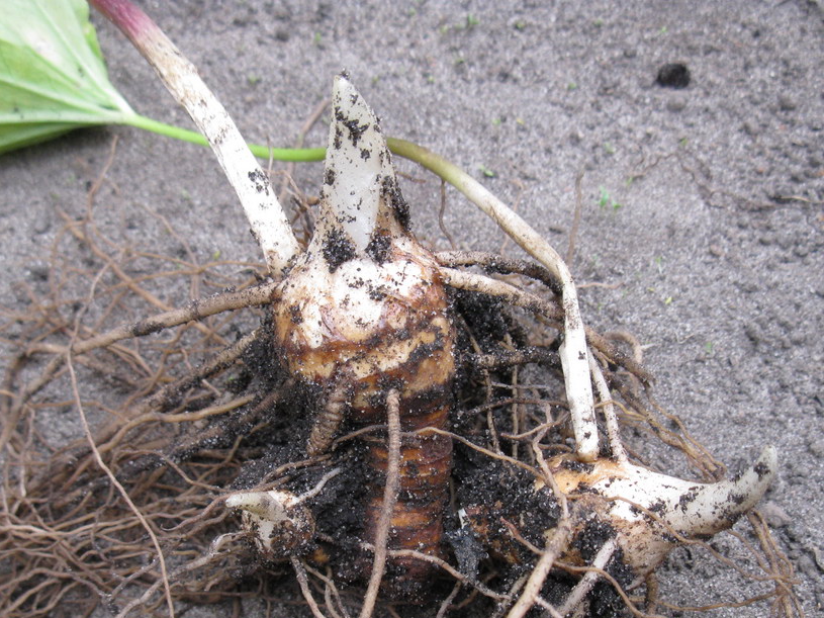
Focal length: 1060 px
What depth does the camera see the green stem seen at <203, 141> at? 24.3 cm.
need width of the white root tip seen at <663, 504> 1.5 cm.
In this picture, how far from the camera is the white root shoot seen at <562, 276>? 18.8 cm.
